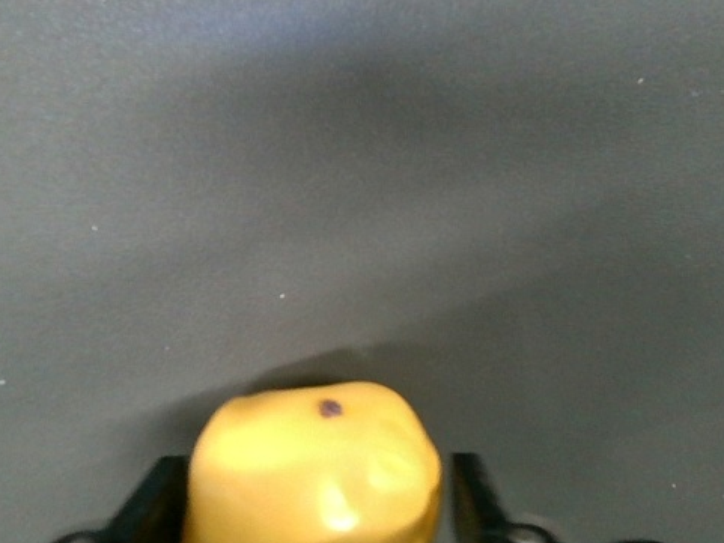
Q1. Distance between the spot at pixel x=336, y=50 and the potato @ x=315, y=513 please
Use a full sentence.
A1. A string stretched from the spot at pixel x=336, y=50 to the potato @ x=315, y=513 would measure 93 mm.

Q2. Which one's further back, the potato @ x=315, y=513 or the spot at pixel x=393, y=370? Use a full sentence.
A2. Of the potato @ x=315, y=513 and the spot at pixel x=393, y=370, the more remote from the camera is the spot at pixel x=393, y=370.

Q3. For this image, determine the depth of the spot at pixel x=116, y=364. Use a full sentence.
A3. Judging by eye, the spot at pixel x=116, y=364 is 144 mm from the camera.

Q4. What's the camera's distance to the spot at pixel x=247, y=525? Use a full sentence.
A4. From where the picture was taken, the spot at pixel x=247, y=525 is about 116 mm away.

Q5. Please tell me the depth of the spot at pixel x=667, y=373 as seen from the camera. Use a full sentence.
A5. The spot at pixel x=667, y=373 lies at roughly 158 mm from the camera.

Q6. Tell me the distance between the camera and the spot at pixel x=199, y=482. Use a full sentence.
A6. Seen from the camera, the spot at pixel x=199, y=482 lies at a depth of 124 mm.

